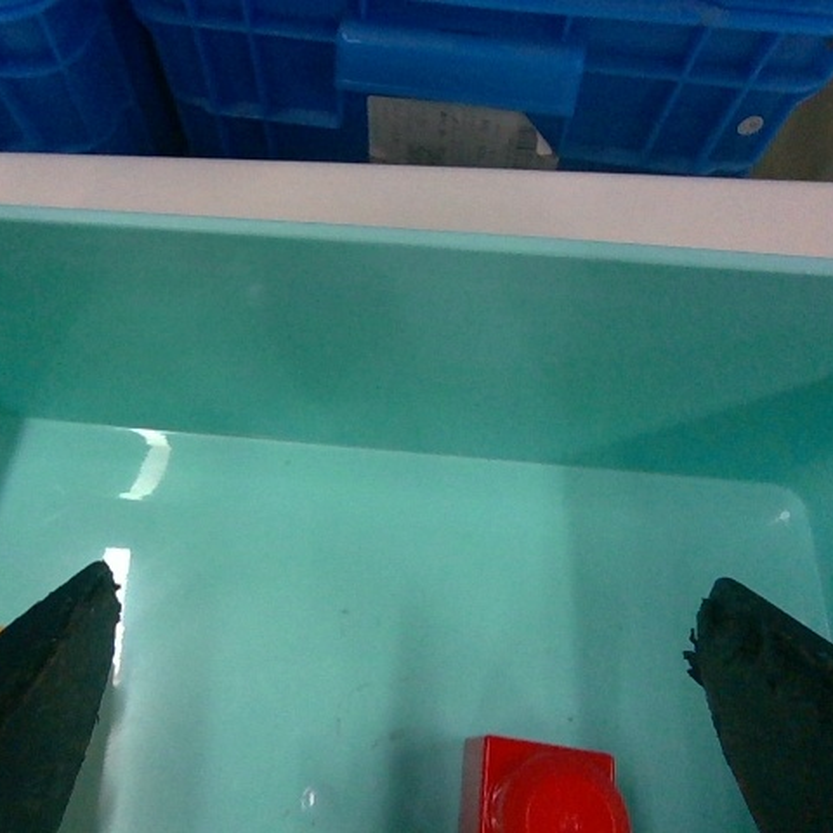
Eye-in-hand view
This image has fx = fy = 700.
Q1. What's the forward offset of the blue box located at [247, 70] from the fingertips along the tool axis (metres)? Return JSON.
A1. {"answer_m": 0.290}

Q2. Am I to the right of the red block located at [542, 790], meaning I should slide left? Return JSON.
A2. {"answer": false}

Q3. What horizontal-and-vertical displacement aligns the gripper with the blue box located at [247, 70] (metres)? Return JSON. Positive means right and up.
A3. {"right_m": -0.059, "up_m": 0.055}

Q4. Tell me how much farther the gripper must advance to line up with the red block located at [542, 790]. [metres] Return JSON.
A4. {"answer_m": 0.010}

